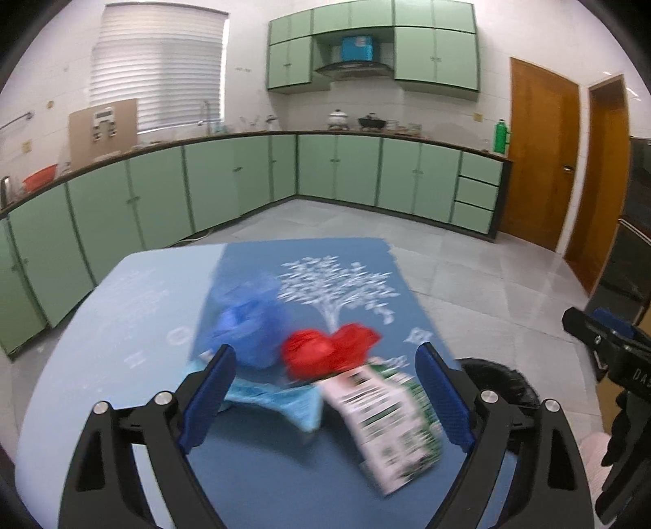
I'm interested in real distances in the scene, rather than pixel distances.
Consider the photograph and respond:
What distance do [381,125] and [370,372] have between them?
247.8 cm

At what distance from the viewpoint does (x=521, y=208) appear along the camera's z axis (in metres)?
1.958

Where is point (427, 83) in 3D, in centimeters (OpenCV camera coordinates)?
(91.4, -172.6, 158.6)

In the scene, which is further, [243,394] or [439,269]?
[439,269]

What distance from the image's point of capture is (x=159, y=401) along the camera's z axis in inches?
2.43

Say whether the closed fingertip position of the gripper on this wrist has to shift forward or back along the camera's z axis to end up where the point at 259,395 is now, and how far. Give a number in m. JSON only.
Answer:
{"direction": "forward", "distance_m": 0.035}

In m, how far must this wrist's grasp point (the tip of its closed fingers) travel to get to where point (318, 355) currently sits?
0.087

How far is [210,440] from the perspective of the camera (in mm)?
164

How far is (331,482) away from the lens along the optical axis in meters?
0.142

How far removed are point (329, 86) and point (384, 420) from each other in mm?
3196

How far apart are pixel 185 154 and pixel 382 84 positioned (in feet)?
7.043

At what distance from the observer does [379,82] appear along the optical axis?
2.085 metres

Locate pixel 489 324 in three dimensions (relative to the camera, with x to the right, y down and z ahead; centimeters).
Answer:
(79.3, 23.2, 100.0)

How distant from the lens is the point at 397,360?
0.250 meters

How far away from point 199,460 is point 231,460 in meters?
0.029

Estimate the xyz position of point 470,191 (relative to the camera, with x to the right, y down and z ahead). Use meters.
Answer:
(1.244, -0.727, 1.782)

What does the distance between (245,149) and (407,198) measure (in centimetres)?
150.0

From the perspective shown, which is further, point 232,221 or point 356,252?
point 232,221

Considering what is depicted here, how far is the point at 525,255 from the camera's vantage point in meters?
1.706

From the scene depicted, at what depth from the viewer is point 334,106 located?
8.049 ft

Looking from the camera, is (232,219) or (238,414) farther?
(232,219)

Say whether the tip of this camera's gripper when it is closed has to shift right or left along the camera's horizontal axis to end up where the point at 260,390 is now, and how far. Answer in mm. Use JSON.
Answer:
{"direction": "left", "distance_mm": 50}

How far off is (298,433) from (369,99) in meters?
2.988

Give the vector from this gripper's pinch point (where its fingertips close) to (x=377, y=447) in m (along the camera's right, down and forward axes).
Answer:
(0.037, 0.086, 0.014)

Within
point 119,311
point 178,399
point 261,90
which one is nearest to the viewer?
point 178,399

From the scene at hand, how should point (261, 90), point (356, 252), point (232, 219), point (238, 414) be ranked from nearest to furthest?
point (238, 414), point (356, 252), point (232, 219), point (261, 90)

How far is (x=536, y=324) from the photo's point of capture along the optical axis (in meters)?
0.970
